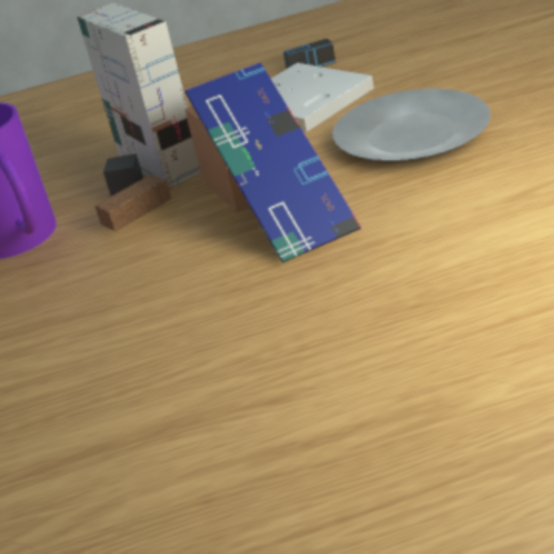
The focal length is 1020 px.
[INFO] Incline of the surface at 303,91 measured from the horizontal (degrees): 1
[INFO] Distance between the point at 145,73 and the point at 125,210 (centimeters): 12.1
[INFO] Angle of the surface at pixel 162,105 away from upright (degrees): 0
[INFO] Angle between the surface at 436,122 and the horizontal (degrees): 1
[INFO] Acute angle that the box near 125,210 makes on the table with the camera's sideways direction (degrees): 43
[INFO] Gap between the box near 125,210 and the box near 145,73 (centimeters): 1.0
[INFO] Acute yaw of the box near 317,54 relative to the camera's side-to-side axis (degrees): 17
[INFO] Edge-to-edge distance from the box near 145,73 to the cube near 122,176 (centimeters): 0.5
